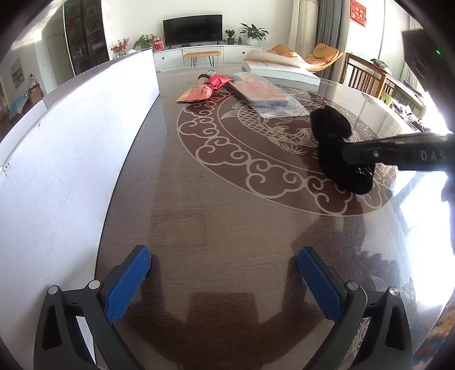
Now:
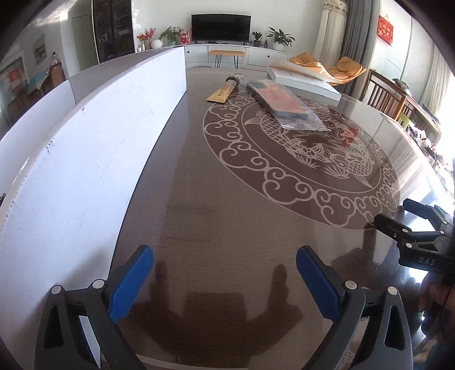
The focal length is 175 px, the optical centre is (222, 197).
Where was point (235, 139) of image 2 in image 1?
[212, 135]
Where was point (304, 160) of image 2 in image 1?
[289, 147]
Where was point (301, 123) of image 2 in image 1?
[282, 110]
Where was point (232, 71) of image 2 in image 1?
[205, 69]
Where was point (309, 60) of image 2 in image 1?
[285, 51]
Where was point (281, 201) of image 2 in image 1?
[269, 195]
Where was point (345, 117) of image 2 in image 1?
[328, 100]
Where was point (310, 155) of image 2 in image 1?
[295, 142]
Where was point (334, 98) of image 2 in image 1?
[314, 83]
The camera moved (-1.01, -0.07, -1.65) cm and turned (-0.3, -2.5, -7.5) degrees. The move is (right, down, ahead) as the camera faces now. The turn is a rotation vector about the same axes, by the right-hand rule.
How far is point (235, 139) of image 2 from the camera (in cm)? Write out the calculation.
Same point in image 1: (212, 135)
Lens distortion: small
Without the rotation = (212, 135) rotated by (0.3, 2.5, 7.5) degrees = (228, 134)
Disparity in x = 228 - 235 = -7 px, too small to triangulate
Depth ≈ 21.0 cm
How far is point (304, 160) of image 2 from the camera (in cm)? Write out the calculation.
Same point in image 1: (289, 147)
Lens distortion: too large to triangulate
Depth ≈ 19.6 cm
